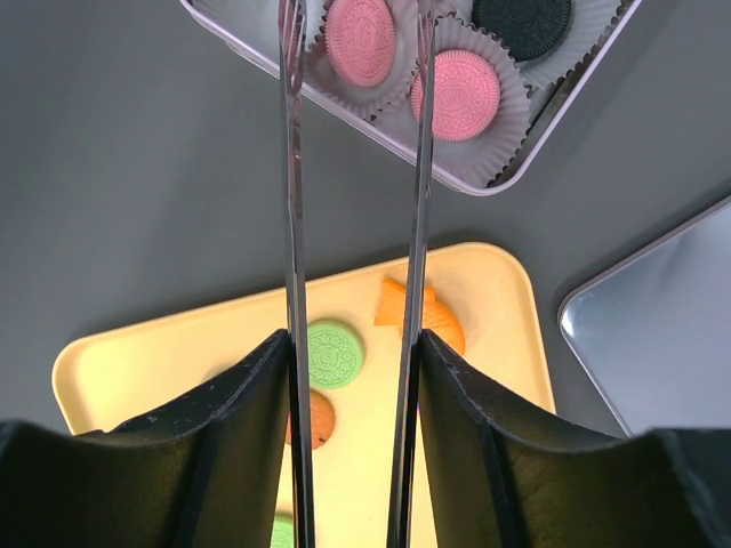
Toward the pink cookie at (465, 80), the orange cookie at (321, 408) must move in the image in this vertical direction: up.
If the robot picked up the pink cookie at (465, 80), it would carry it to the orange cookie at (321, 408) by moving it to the left in the frame.
